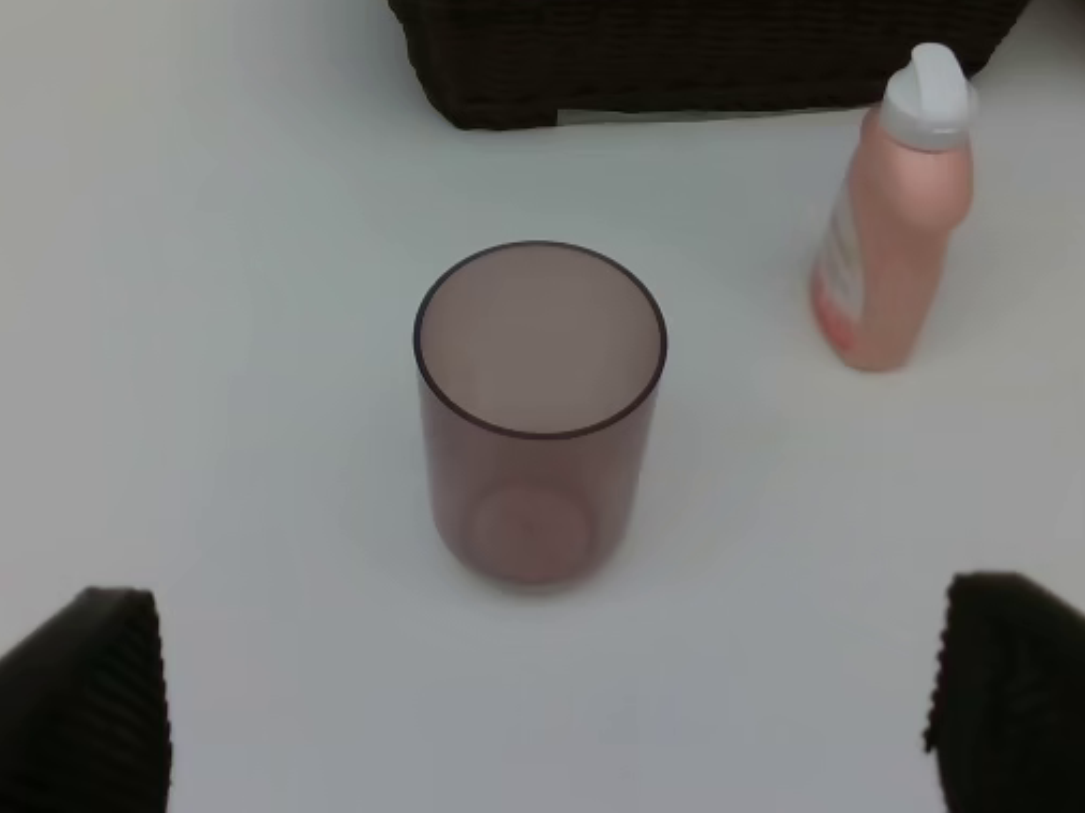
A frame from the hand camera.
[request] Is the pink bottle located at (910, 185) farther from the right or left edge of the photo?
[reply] left
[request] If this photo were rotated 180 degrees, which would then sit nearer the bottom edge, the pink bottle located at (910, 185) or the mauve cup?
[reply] the pink bottle
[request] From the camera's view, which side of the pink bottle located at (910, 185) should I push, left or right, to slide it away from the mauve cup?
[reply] left
